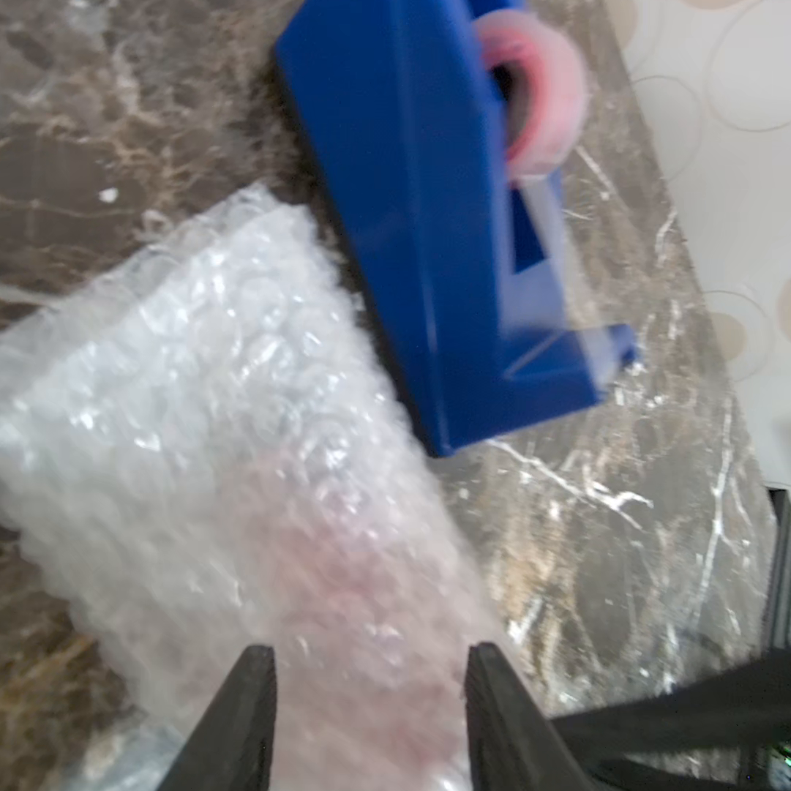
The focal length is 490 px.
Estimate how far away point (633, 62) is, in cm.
51.3
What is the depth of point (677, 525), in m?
0.338
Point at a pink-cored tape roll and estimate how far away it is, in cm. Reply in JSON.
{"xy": [537, 56], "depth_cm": 13.8}
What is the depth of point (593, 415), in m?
0.287
